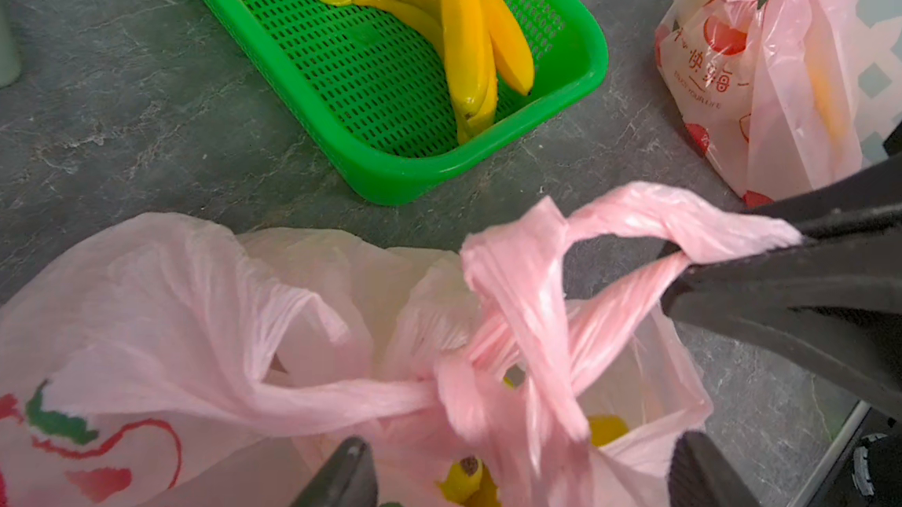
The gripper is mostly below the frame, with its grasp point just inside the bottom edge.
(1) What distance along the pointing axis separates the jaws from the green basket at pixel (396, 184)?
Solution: 9.0 in.
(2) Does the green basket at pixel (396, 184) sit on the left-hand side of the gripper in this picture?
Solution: Yes.
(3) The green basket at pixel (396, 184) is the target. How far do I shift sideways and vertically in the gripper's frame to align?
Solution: Left 3.0 in, then down 2.0 in.
